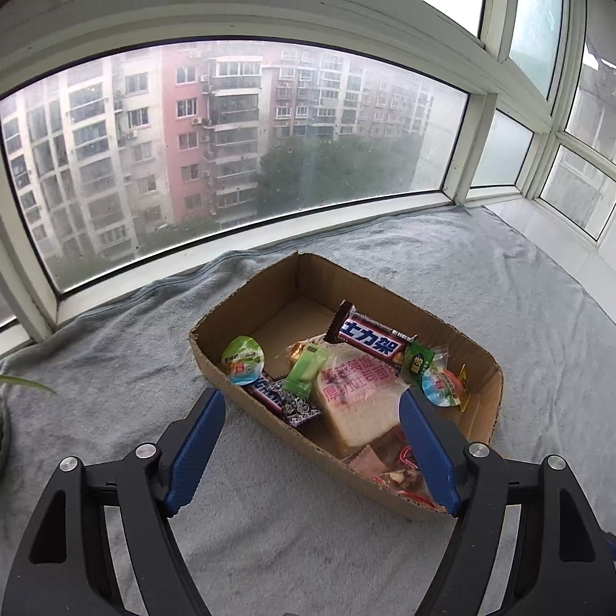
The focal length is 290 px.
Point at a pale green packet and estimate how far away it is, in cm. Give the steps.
Position in the image: (298, 384)
Endpoints: (293, 394), (318, 346)
Apparent size = √((318 − 293)² + (394 − 346)²) = 54 px
Real size ≈ 4.8 cm
Depth = focal length × real size / apparent size = 290 × 4.8 / 54 = 25.8 cm
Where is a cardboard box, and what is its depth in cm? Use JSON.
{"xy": [290, 302], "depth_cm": 35.2}
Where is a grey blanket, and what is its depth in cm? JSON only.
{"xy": [271, 538], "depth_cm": 17.9}
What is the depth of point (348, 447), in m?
0.20
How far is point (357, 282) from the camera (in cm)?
31.1
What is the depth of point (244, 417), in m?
0.25
